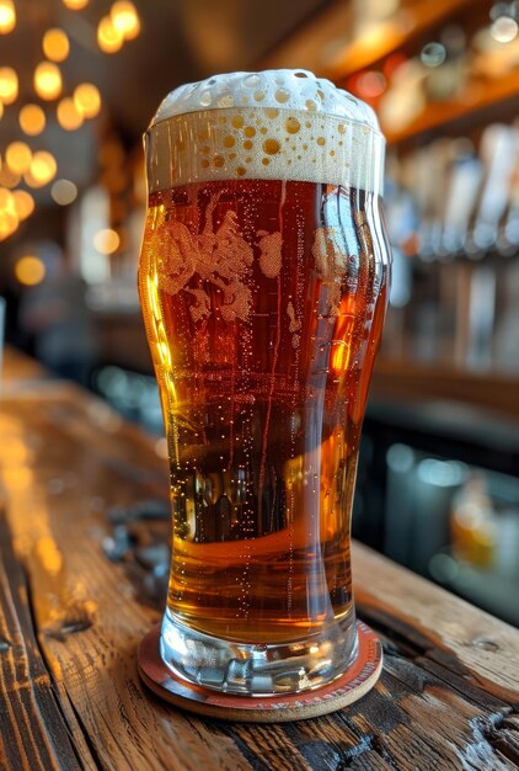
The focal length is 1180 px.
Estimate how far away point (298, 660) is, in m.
0.470
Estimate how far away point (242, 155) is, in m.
0.462
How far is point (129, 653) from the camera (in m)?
0.503
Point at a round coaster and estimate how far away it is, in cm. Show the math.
Position in the image: (263, 705)
Edges: (150, 687), (376, 680)
Apparent size = sqrt((376 - 150)^2 + (687 - 680)^2) = 226 px
Real size: about 8.8 cm
Distance from the camera = focal length * real size / apparent size = 1180 * 8.8 / 226 = 45.9 cm
